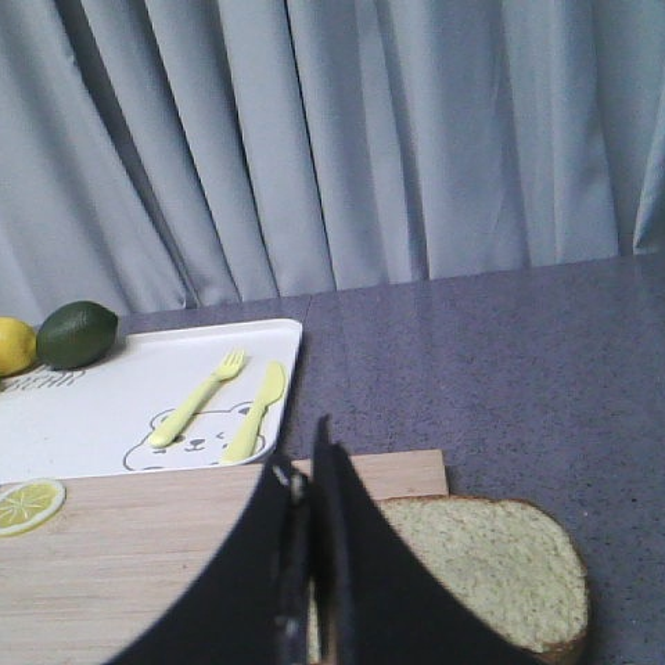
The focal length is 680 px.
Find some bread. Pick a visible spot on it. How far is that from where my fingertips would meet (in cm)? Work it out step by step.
Where the fingertips would meet: pixel (312, 503), depth ≈ 11.7 cm
Bread: pixel (503, 557), depth ≈ 34.6 cm
Ahead = object depth - fingertip depth = 34.6 - 11.7 = 22.9 cm
Right of the fingertips ≈ 10.2 cm
Down from the fingertips ≈ 8.9 cm
Total distance = sqrt(ahead^2 + right^2 + down^2) = sqrt(22.9^2 + 10.2^2 + 8.9^2) = 26.6 cm
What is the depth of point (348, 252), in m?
0.795
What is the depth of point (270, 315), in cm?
78.0
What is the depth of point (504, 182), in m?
0.748
